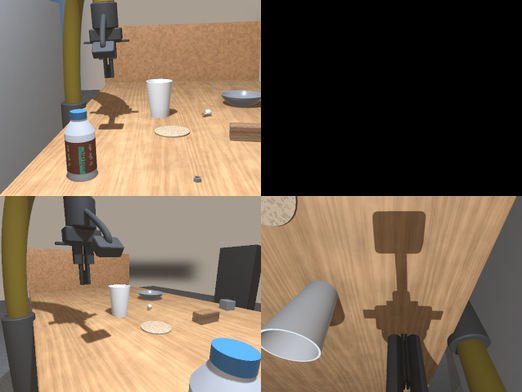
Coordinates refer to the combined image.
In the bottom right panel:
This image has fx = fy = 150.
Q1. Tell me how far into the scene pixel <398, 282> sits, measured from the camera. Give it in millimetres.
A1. 256

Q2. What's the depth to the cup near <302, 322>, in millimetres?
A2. 184

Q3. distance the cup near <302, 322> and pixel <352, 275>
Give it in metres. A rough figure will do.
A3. 0.10

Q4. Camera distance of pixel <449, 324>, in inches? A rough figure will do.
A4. 13

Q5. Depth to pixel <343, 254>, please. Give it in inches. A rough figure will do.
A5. 9

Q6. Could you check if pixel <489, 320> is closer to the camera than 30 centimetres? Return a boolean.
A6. False

